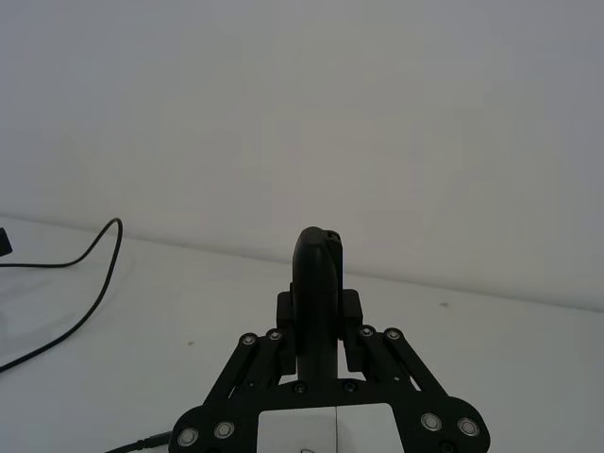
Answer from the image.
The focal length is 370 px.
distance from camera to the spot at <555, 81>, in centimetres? 36.7 centimetres
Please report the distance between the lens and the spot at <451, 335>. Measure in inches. 14.2 inches
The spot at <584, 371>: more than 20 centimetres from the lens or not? Yes
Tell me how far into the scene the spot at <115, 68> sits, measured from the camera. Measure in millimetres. 449 millimetres
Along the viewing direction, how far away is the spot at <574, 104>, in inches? 14.6 inches
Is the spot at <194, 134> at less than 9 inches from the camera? No
